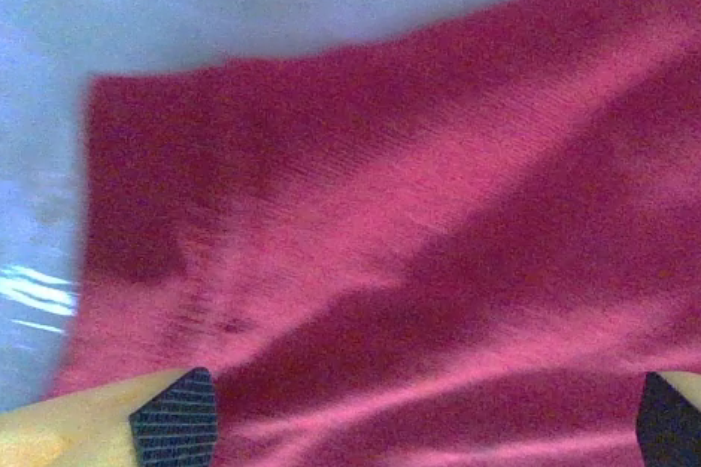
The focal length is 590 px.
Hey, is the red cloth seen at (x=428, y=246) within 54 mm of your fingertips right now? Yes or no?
Yes.
